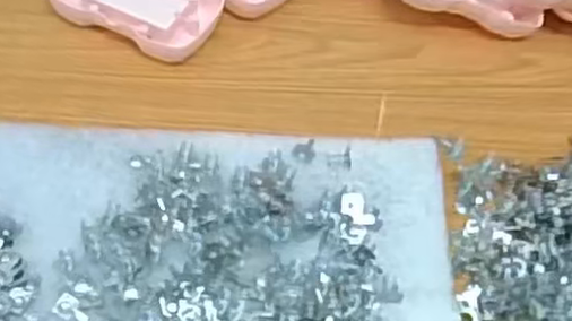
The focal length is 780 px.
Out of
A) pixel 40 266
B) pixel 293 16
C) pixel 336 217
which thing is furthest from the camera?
pixel 293 16

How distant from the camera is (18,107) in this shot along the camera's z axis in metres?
0.372

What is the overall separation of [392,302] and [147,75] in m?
0.169

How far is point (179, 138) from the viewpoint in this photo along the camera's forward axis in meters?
0.364

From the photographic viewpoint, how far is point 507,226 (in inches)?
14.44

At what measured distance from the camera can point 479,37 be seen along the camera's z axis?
0.455 metres

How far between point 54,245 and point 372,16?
22.7cm

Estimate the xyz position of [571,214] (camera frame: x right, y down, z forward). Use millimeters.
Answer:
(129, 24, 368)

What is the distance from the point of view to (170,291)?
0.315m

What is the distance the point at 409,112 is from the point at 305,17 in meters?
0.082

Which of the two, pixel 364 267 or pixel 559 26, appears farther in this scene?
pixel 559 26

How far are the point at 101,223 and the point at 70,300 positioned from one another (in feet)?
0.120

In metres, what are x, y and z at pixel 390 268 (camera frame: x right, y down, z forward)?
(0.044, 0.046, 0.341)

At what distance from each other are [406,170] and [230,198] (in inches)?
3.42

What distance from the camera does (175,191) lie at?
0.344 metres

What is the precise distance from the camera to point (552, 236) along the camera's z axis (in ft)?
1.178

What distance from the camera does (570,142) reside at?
41.3 centimetres

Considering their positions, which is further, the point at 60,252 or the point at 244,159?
the point at 244,159

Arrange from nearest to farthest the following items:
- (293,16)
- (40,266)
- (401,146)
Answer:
(40,266)
(401,146)
(293,16)

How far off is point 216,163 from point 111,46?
0.324 ft

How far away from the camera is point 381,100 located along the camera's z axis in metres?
0.414

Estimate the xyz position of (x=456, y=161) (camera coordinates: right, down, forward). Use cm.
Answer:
(8.2, 0.0, 38.9)

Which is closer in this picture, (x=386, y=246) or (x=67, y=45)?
(x=386, y=246)
